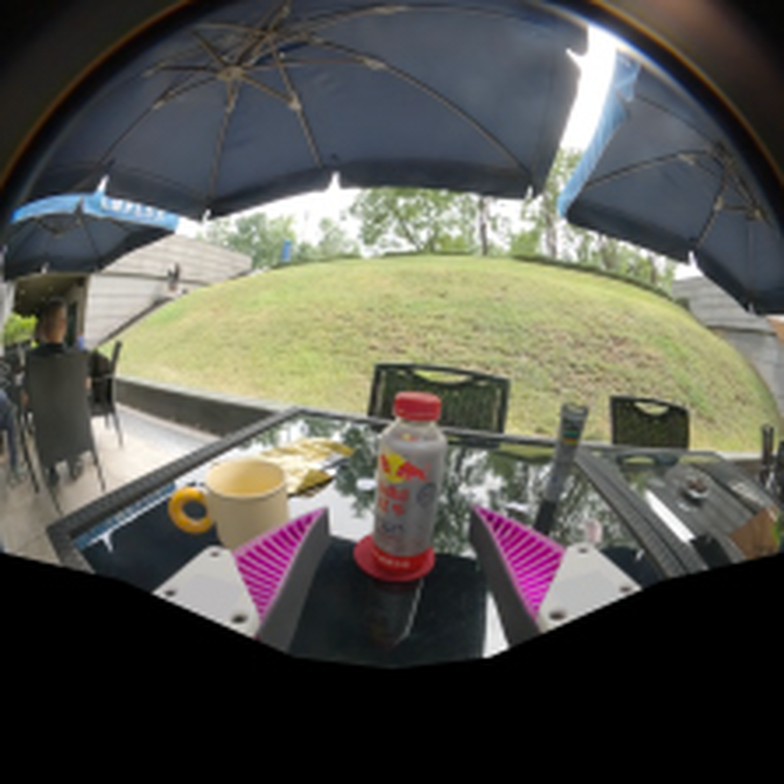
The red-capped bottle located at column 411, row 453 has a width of 2.0 in.
